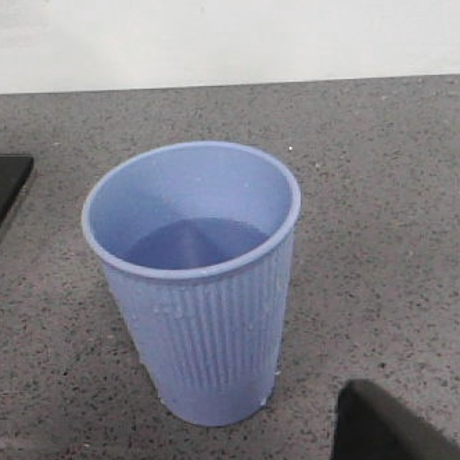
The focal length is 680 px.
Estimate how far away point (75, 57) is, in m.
0.554
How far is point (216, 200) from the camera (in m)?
0.297
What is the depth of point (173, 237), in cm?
30.3
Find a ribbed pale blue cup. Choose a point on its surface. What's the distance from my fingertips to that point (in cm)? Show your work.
Where the fingertips would meet: pixel (171, 434), depth: about 11.7 cm
Ribbed pale blue cup: pixel (187, 223), depth: about 30.2 cm
Forward = object depth - fingertip depth = 30.2 - 11.7 = 18.5 cm
Right of the fingertips: about 0.9 cm
Down from the fingertips: about -4.4 cm
Total distance = sqrt(forward^2 + right^2 + down^2) = sqrt(18.5^2 + 0.9^2 + (-4.4)^2) = 19.0 cm
